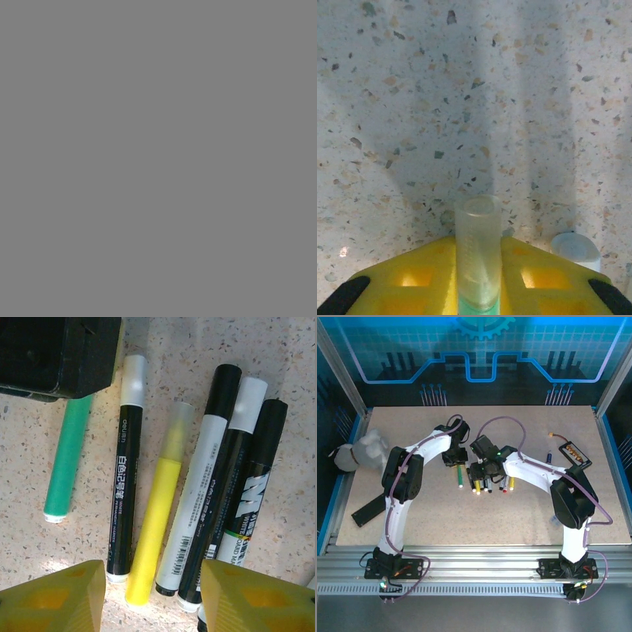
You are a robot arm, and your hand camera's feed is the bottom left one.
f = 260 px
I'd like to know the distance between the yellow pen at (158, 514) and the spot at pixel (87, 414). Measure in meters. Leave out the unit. 0.081
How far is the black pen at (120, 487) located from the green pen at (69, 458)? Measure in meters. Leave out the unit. 0.041
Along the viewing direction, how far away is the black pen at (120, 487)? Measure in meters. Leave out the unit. 0.159
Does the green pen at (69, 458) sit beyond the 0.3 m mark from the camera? no
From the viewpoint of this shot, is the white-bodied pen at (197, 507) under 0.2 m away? yes
